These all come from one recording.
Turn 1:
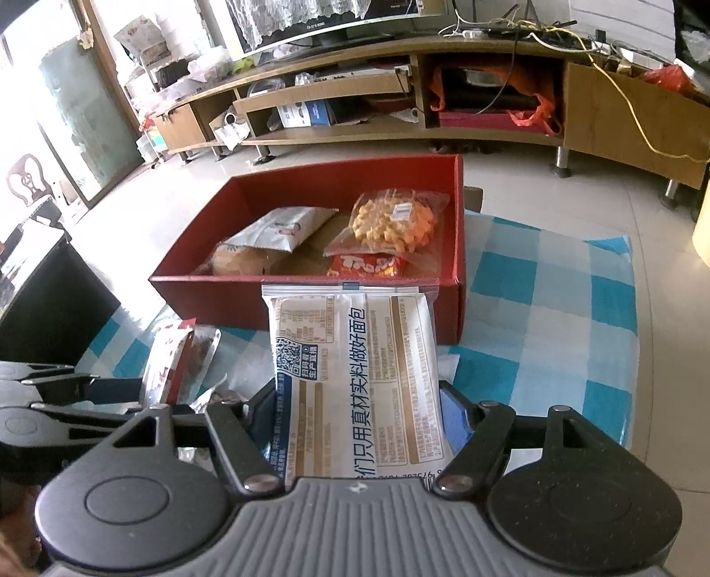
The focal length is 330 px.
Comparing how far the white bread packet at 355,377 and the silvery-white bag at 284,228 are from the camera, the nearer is the white bread packet.
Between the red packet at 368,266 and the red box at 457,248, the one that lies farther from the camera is the red packet.
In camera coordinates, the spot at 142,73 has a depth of 128.5 centimeters.
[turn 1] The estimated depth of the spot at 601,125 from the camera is 54.2 centimeters.
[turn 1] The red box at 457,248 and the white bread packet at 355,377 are 12.2 centimeters apart.
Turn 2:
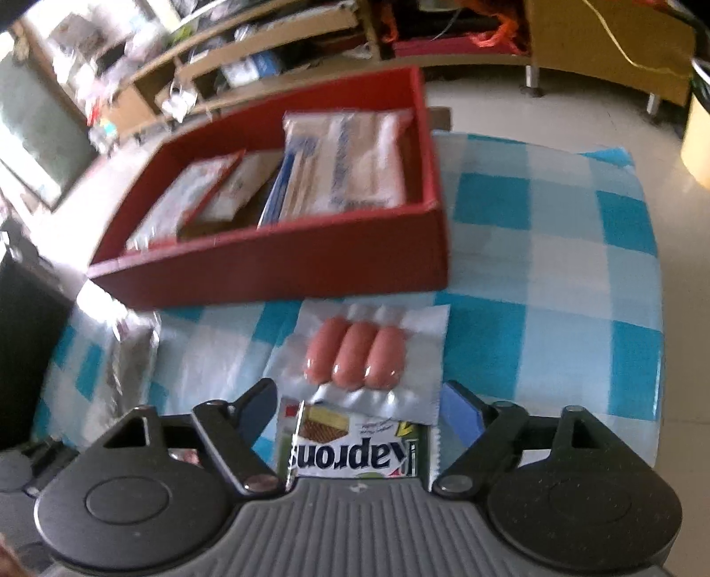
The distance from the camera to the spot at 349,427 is 15.7 centimeters.
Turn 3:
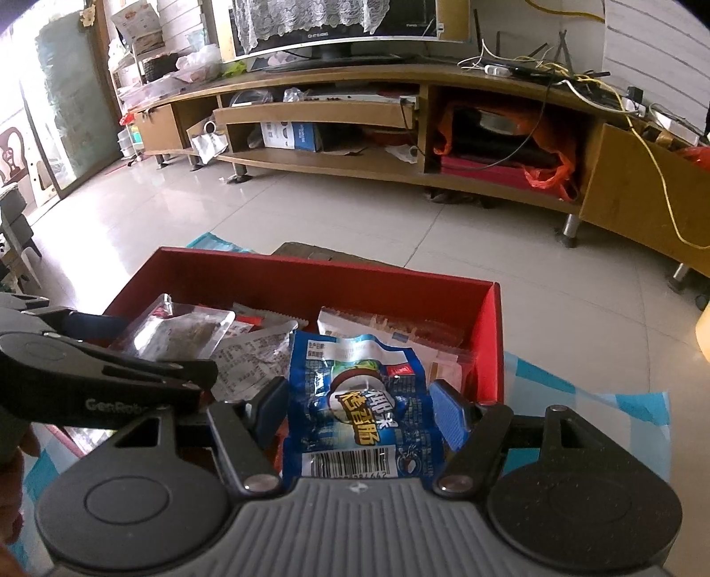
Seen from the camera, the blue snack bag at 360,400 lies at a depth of 13.2 centimeters.
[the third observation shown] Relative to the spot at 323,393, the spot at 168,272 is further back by 13.2 centimeters.
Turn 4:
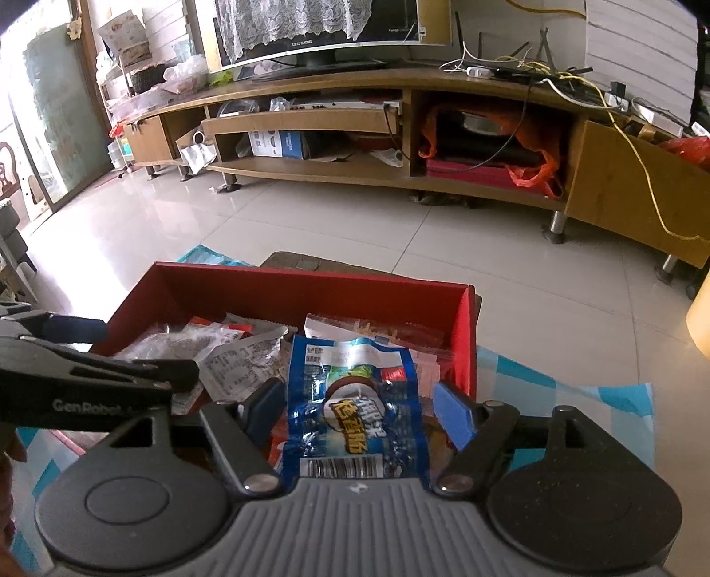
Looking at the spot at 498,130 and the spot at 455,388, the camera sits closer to the spot at 455,388.
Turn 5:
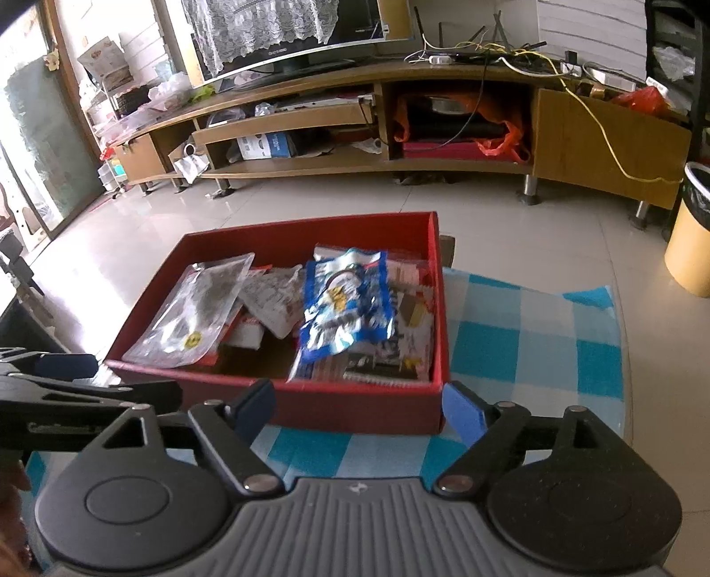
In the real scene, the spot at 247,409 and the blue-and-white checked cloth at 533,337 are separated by 25.0 centimeters, point to point.
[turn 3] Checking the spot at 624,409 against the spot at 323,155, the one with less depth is the spot at 624,409.
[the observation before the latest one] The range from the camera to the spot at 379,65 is 77.8 centimeters.
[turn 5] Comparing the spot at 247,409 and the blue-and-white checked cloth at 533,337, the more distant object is the blue-and-white checked cloth at 533,337.
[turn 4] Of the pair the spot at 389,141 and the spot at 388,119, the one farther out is the spot at 389,141.
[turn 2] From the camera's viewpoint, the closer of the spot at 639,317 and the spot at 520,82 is the spot at 639,317.
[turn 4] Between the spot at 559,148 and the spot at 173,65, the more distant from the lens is the spot at 173,65.
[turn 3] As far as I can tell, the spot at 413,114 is 63.5 centimeters from the camera.
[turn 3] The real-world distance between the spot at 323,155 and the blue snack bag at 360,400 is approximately 93.3 centimeters.
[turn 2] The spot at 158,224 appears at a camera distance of 20.9 centimeters.
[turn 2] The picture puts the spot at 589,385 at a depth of 14.4 centimeters.
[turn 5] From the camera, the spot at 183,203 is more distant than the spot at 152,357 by 106.6 centimeters.
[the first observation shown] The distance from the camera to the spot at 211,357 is 28.9 centimeters.
